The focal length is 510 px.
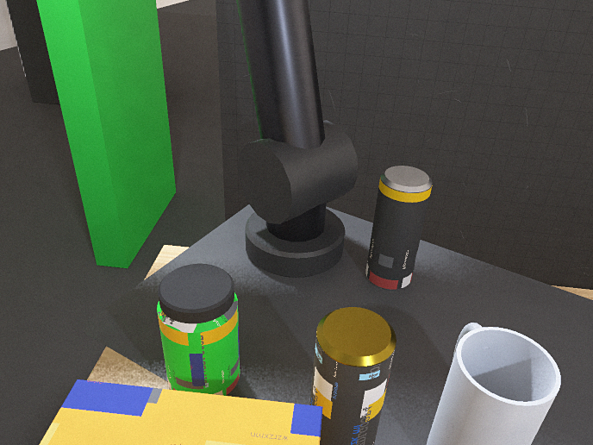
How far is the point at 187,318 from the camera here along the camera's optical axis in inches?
14.99

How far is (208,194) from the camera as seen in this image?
2068 millimetres

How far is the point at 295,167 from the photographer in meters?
0.52

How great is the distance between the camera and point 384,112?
0.85m

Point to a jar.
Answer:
[199, 329]

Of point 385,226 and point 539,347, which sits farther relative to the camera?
point 385,226

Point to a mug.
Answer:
[486,422]

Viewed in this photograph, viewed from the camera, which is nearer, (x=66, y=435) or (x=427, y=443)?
(x=66, y=435)

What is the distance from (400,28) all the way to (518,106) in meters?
0.23

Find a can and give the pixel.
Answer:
[397, 226]

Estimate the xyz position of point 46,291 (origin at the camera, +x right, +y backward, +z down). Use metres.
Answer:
(-0.750, -1.552, 0.208)

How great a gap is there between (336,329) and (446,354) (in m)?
0.21

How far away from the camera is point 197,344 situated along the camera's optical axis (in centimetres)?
39.3

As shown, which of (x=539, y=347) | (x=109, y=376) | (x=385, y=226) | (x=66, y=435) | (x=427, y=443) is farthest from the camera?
(x=385, y=226)

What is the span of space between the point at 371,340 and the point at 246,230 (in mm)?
303

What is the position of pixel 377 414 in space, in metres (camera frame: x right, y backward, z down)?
(0.057, -0.354, 0.134)

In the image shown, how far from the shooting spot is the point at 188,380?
417 millimetres

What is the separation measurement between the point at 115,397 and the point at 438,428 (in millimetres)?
232

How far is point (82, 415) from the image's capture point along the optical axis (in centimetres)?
31.5

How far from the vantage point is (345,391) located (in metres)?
0.33
